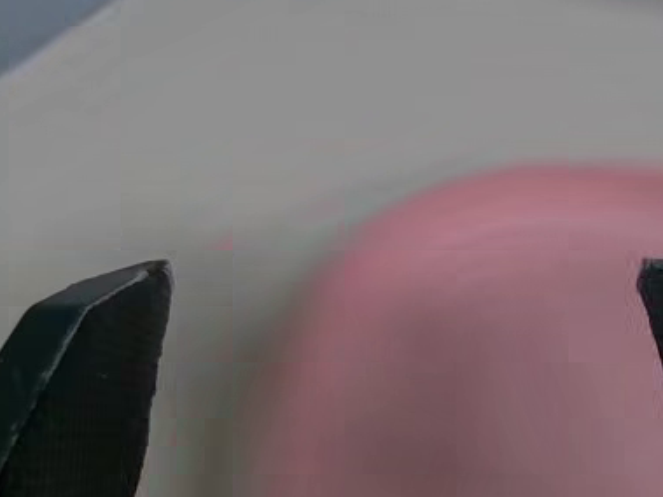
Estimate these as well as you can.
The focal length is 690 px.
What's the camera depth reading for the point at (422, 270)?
20.0 centimeters
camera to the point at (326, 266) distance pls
20.1 centimeters
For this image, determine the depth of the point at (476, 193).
22.7 centimeters
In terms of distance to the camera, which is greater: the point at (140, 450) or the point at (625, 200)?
the point at (625, 200)
